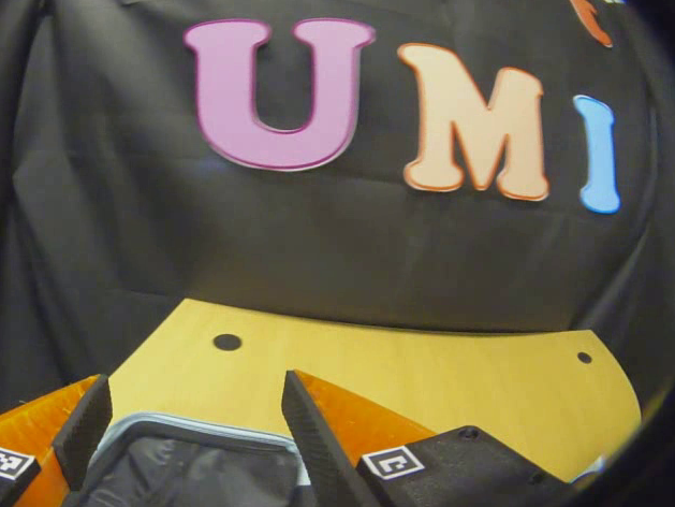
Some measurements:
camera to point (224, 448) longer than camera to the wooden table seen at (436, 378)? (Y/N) N
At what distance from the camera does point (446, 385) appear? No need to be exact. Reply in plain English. From the viewpoint of this photo, point (446, 385) is 543 millimeters away.
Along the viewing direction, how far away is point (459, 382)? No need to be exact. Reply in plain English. Point (459, 382) sits 552 millimeters from the camera.
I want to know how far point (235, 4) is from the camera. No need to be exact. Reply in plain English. Point (235, 4) lies at roughly 434 millimeters from the camera.
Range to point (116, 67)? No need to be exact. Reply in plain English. Looking through the camera, point (116, 67) is about 447 millimeters away.
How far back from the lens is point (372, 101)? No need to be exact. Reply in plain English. Point (372, 101) lies at roughly 526 millimeters from the camera.
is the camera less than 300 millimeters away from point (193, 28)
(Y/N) N
